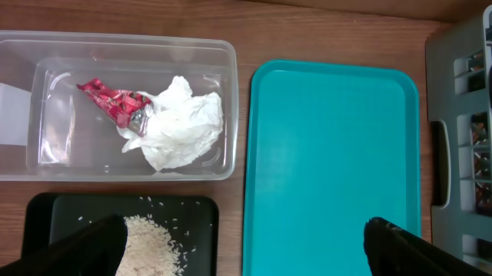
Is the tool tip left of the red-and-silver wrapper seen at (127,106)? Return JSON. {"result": false}
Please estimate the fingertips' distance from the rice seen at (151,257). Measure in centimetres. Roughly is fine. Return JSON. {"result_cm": 36}
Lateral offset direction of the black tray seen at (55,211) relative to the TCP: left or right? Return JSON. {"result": "left"}
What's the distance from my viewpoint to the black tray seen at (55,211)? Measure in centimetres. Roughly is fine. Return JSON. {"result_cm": 38}
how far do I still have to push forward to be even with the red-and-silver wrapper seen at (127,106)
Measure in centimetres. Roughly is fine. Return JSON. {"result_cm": 27}
